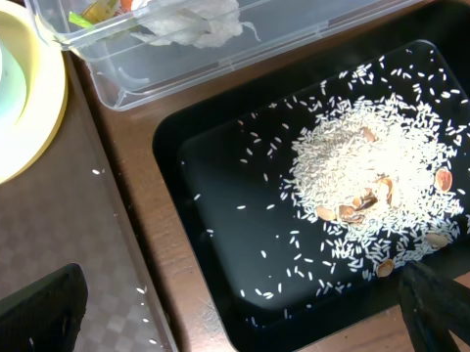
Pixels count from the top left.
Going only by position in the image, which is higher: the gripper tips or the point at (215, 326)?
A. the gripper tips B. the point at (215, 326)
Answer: A
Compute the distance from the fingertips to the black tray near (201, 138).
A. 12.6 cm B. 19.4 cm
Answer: B
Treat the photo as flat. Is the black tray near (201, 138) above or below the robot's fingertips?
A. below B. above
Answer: B
